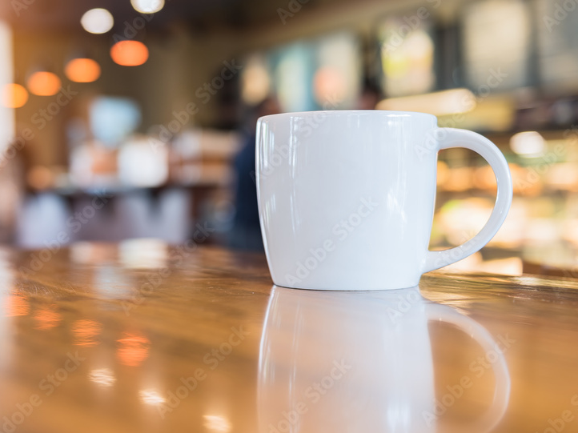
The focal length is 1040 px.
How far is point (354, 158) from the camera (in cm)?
48.5
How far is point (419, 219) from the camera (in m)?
0.500
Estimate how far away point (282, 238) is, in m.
0.503
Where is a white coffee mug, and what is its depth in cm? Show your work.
Pixel: (359, 198)
Endpoints: (258, 205), (511, 186)
Span in the image = √((511 − 258)² + (205 − 186)²) = 254 px
Physical span ≈ 12.0 cm
Distance from the camera = focal length × physical span / span in the image = 1040 × 12.0 / 254 = 49.1 cm
